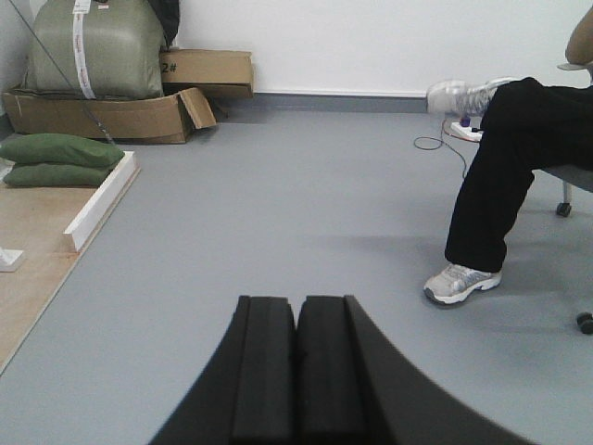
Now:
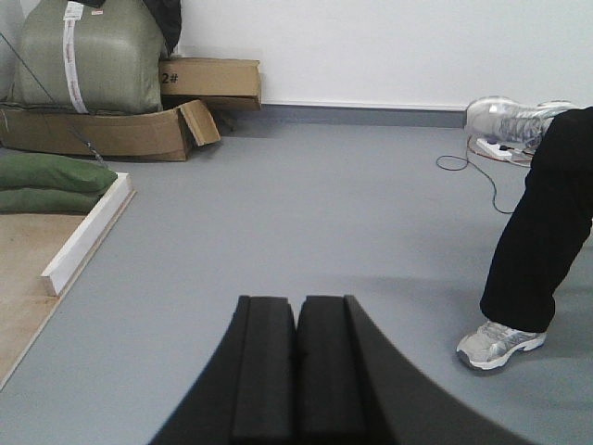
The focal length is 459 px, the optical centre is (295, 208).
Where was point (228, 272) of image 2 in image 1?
[227, 233]
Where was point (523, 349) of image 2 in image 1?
[481, 288]
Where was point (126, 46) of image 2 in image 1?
[130, 38]
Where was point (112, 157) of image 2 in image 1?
[117, 139]
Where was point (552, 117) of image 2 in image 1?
[496, 87]
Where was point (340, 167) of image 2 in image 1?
[326, 148]
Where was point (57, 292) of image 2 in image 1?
[77, 249]
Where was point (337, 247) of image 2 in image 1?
[324, 213]
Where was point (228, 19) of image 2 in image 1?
[222, 13]
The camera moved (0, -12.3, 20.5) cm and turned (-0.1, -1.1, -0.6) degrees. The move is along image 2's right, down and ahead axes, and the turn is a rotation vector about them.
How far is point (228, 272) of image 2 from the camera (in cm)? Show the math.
Match in image 1: (227, 233)
Lens distortion: small
Without the rotation = (227, 233) rotated by (0.1, 1.1, 0.6) degrees = (236, 231)
Shift in y = 231 - 272 = -41 px
Pixels from centre = 231 - 208 = 23 px
Depth = (focal length * move down - pixels from centre * move ahead) / shift = (459 * (-12.3) - 23 * 20.5) / (-41) = (-5645.7 - 471.5) / (-41) = -6117.2 / (-41) = 149.2 cm
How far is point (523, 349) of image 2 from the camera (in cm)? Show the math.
Match in image 1: (481, 288)
Lens distortion: small
Without the rotation = (481, 288) rotated by (0.1, 1.1, 0.6) degrees = (490, 290)
Shift in y = 290 - 349 = -59 px
Pixels from centre = 290 - 208 = 82 px
Depth = (focal length * move down - pixels from centre * move ahead) / shift = (459 * (-12.3) - 82 * 20.5) / (-59) = (-5645.7 - 1681) / (-59) = -7326.7 / (-59) = 124.2 cm
